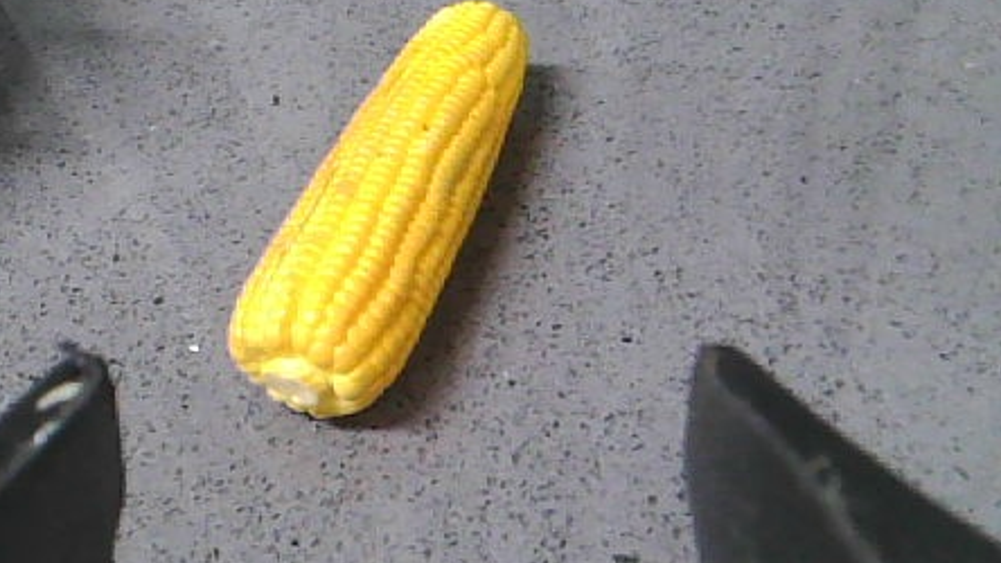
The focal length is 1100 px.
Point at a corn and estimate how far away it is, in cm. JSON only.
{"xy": [348, 282], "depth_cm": 29.5}
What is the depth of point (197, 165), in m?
0.40
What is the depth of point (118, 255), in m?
0.38
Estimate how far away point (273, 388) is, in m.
0.30
